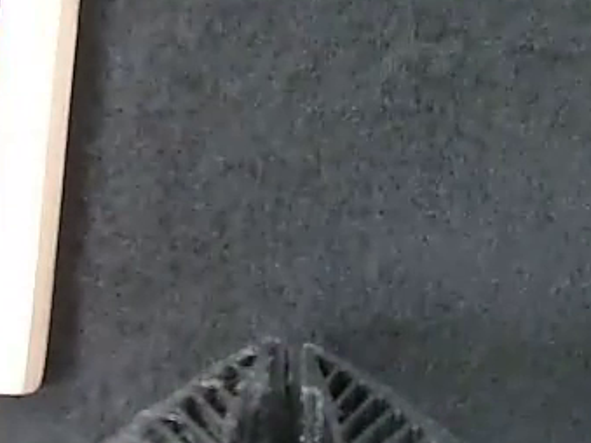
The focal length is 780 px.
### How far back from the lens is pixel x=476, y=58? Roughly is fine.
roughly 6 inches

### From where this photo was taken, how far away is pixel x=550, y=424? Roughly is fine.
roughly 6 inches

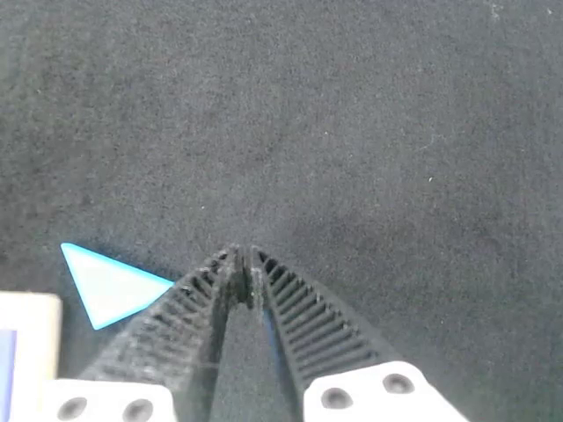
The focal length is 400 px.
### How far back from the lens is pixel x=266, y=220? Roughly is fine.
roughly 6 inches

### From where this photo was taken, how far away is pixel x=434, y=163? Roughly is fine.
roughly 7 inches

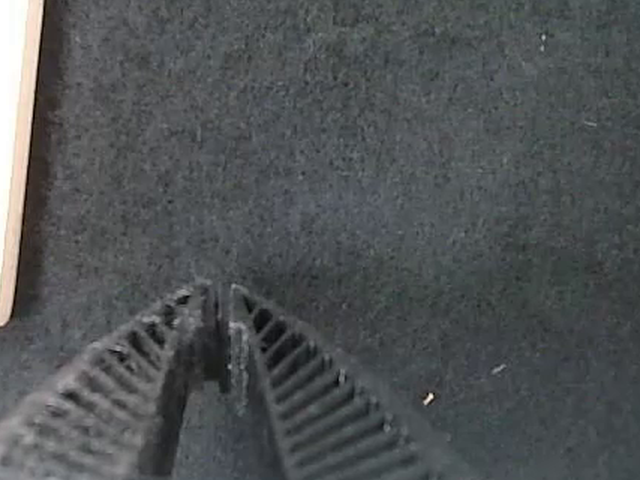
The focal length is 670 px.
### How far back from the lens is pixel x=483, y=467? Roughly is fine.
roughly 6 inches

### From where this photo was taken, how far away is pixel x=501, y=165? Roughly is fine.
roughly 6 inches

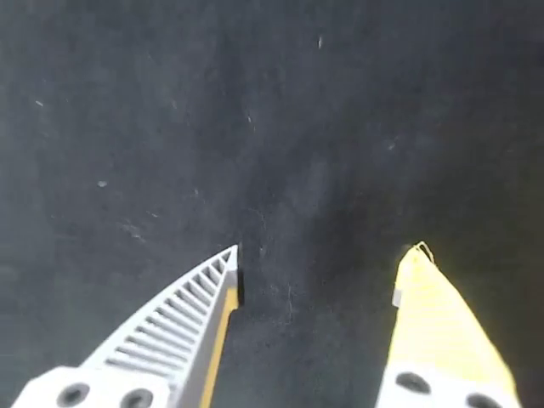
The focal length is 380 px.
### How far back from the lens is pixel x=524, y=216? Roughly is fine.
roughly 7 inches

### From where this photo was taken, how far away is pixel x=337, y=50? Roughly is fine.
roughly 7 inches

